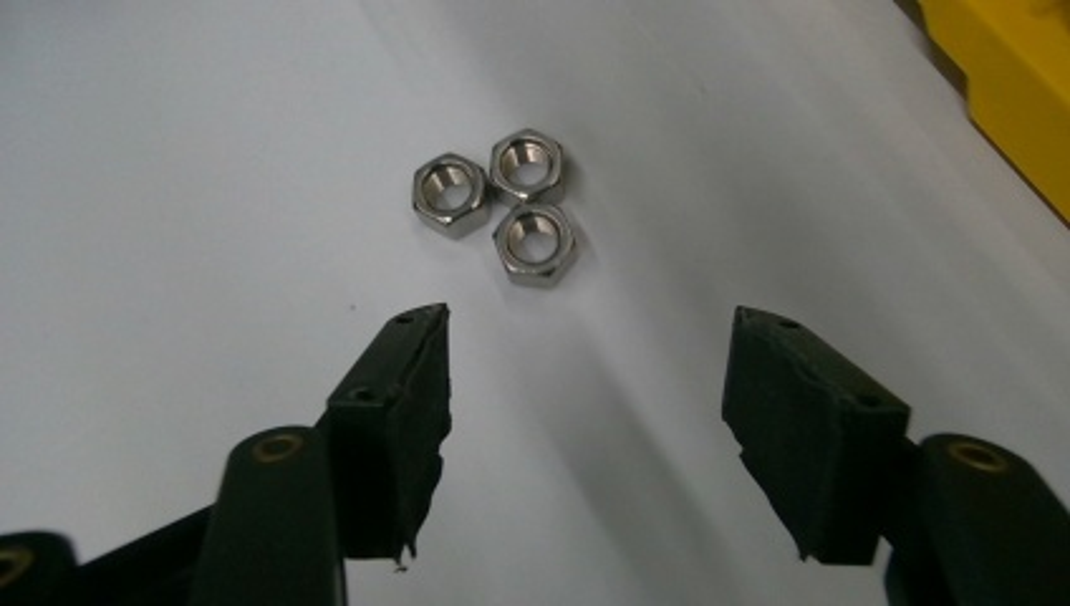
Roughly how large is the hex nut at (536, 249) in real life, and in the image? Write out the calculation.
Real size ≈ 2.3 cm
Edge pixels: (536, 205), (536, 286)
Size in pixels = 286 - 205 = 81 px
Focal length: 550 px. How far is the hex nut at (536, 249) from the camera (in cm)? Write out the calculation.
Depth = focal length * real size / size in pixels = 550 * 2.3 / 81 = 15.6 cm
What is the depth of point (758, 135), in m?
0.16
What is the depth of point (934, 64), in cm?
16.1
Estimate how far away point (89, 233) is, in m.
0.18
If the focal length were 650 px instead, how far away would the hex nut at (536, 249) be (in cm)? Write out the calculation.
Depth = focal length * real size / size in pixels = 650 * 2.3 / 81 = 18.5 cm
